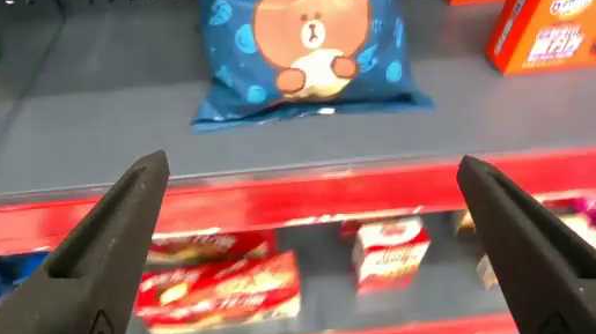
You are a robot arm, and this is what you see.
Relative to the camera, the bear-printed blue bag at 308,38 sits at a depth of 27.8 cm.
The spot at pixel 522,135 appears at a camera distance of 30.8 cm.
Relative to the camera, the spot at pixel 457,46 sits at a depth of 39.5 cm.
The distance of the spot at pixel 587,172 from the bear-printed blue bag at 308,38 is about 24.8 cm.
